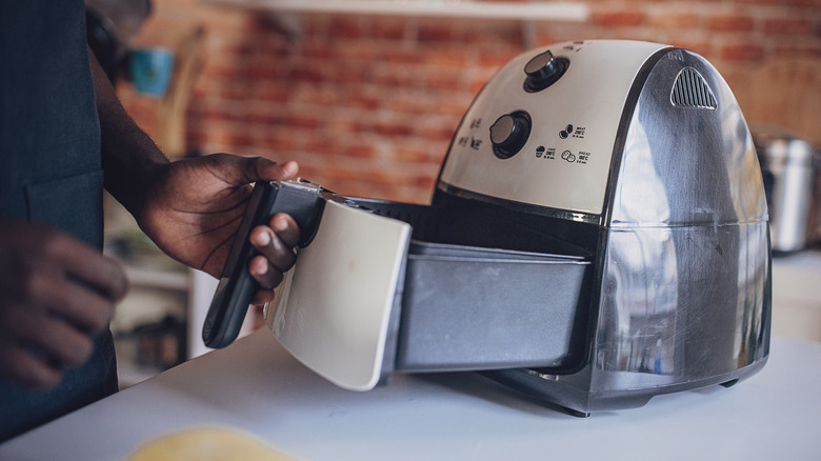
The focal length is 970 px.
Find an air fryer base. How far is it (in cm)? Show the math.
Pixel: (604, 398)
Endpoints: (484, 375), (764, 364)
Size in the image = √((764 − 484)² + (375 − 364)²) = 280 px
Physical size ≈ 23.5 cm
Distance = focal length × physical size / size in the image = 970 × 23.5 / 280 = 81.4 cm
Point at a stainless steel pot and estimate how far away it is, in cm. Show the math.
Pixel: (789, 187)
Endpoints: (781, 129), (798, 251)
Size in the image = √((798 − 781)² + (251 − 129)²) = 123 px
Physical size ≈ 20.4 cm
Distance = focal length × physical size / size in the image = 970 × 20.4 / 123 = 160.9 cm
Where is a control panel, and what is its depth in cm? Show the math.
Pixel: (547, 126)
Endpoints: (463, 189), (657, 44)
Size in the image = √((657 − 463)² + (189 − 44)²) = 242 px
Physical size ≈ 21.1 cm
Distance = focal length × physical size / size in the image = 970 × 21.1 / 242 = 84.6 cm
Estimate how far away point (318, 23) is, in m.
2.339
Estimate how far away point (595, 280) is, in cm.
78.9
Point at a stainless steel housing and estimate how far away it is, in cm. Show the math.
Pixel: (664, 246)
Endpoints: (639, 404), (696, 54)
Size in the image = √((696 − 639)² + (404 − 54)²) = 355 px
Physical size ≈ 29.8 cm
Distance = focal length × physical size / size in the image = 970 × 29.8 / 355 = 81.4 cm
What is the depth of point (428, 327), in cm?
73.9
